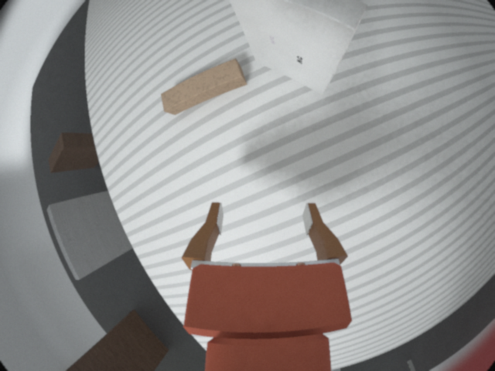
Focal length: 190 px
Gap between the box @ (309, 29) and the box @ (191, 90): 16 millimeters
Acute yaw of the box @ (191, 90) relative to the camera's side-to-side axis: 16°
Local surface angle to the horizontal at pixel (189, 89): 0°
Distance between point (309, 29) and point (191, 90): 121 millimeters
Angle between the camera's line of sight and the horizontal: 75°
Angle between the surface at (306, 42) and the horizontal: 90°
